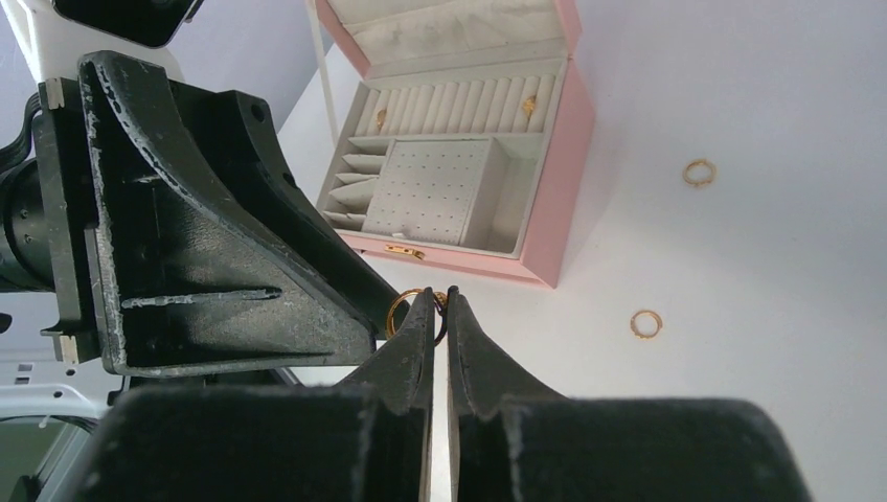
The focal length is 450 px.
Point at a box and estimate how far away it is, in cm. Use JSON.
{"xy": [472, 88], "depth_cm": 40.6}
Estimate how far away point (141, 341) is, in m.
0.142
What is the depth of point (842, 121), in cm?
31.3
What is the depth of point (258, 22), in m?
0.635
